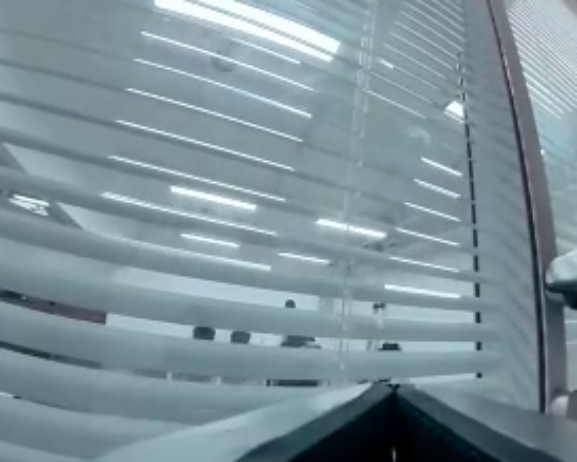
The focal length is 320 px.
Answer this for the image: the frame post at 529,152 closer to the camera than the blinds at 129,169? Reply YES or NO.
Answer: NO.
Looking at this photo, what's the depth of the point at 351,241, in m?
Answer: 0.203 m, roughly.
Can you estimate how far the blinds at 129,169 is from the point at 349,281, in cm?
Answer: About 14.3 cm apart.
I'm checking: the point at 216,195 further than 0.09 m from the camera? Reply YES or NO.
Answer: YES.
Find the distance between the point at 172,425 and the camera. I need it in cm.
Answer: Roughly 15.1 cm from the viewpoint.
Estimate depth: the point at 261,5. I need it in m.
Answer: Estimated at 0.233 m.
